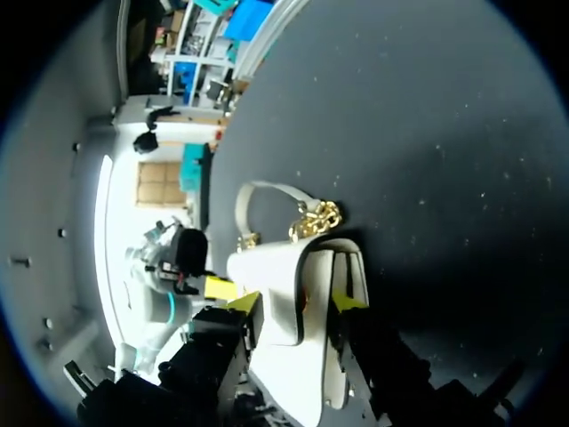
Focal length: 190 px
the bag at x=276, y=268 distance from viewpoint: 0.12 m
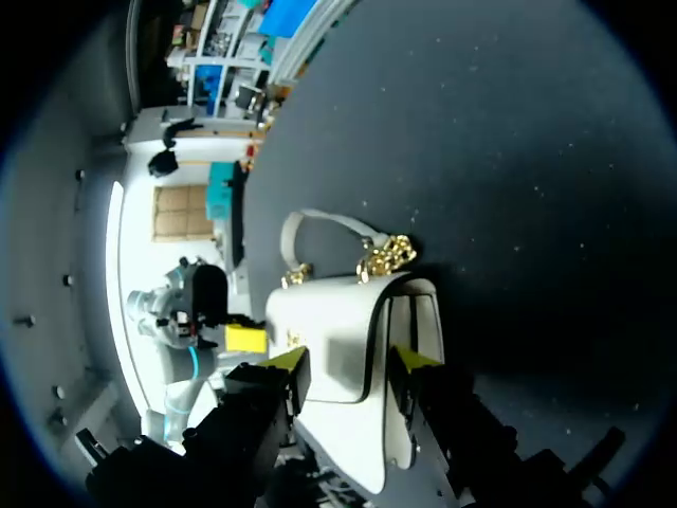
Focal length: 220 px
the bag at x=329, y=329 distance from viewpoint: 0.12 m
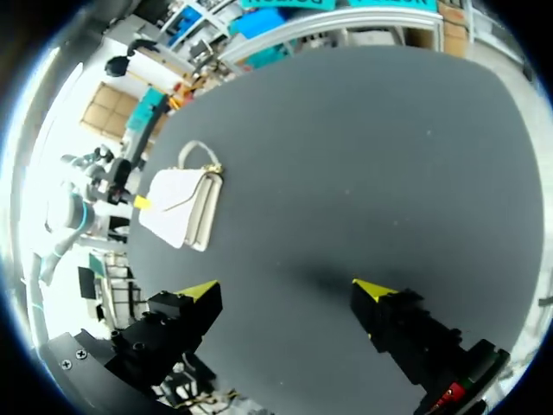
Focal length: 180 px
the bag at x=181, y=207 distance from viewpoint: 0.27 m
